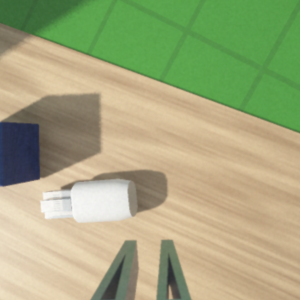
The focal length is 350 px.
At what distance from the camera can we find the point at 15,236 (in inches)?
6.91

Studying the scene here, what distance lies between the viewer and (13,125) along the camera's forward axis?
0.152 meters

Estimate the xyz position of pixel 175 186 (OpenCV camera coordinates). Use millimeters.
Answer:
(11, 16, 150)

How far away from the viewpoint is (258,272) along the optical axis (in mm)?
141

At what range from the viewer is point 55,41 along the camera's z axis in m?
0.166

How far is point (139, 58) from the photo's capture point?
0.154 m

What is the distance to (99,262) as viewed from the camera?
163 millimetres

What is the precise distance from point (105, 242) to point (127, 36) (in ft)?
0.303

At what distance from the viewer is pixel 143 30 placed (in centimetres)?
15.3

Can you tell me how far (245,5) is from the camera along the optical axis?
0.139 meters

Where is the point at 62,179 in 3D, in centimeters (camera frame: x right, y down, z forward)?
(-4.0, 1.4, 16.7)

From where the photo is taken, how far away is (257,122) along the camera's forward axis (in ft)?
0.455

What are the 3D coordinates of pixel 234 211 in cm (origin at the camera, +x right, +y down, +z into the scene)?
(3.5, 2.6, 14.3)
